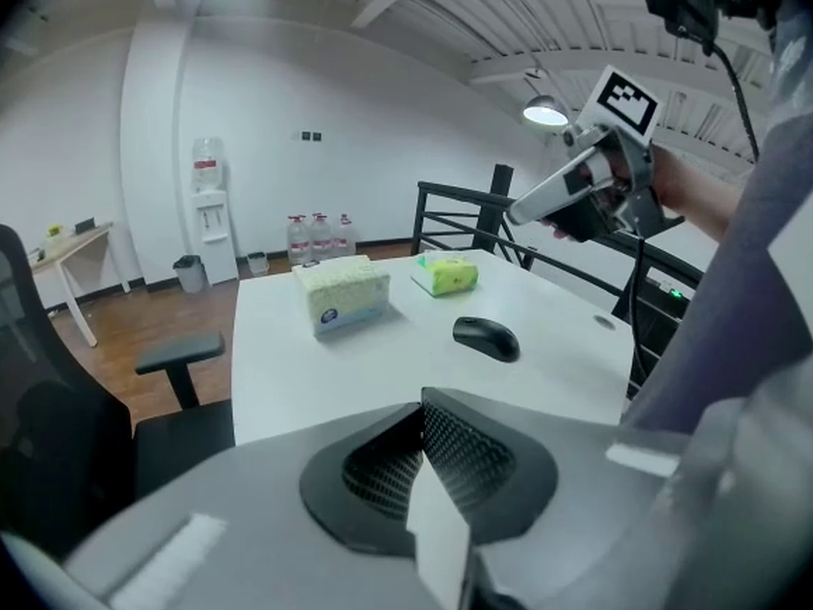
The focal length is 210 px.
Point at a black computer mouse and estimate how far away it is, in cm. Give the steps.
Location: (487, 341)
Edges: (454, 322), (519, 351)
Size in pixels = sqrt((519 - 454)^2 + (351 - 322)^2) = 71 px
Real size ≈ 11.2 cm
Depth = focal length * real size / size in pixels = 210 * 11.2 / 71 = 33.1 cm
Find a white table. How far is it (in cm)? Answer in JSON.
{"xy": [367, 365], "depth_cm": 26.6}
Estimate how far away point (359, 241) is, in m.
2.535
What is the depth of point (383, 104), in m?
1.917
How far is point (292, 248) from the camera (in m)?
2.046
